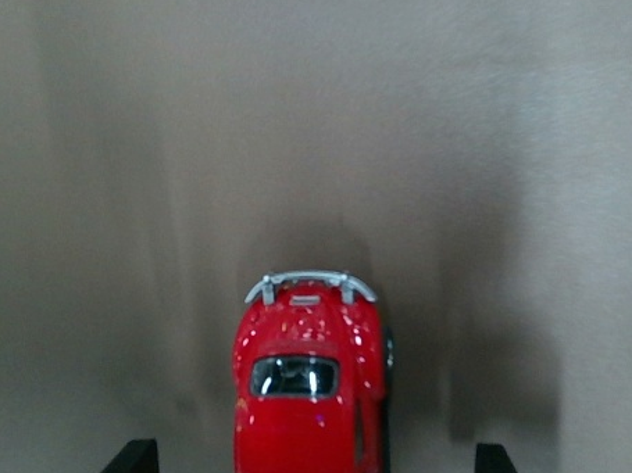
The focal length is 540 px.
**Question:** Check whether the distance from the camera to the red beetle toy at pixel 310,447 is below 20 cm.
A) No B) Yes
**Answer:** B)

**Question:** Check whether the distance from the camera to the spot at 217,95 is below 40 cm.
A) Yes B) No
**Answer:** A)

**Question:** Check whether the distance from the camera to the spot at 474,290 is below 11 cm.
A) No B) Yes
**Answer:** A)

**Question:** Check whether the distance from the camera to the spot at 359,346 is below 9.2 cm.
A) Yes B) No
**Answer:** B)

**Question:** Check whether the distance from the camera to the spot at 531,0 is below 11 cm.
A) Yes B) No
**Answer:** B)

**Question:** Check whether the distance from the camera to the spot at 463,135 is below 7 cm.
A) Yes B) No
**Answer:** B)

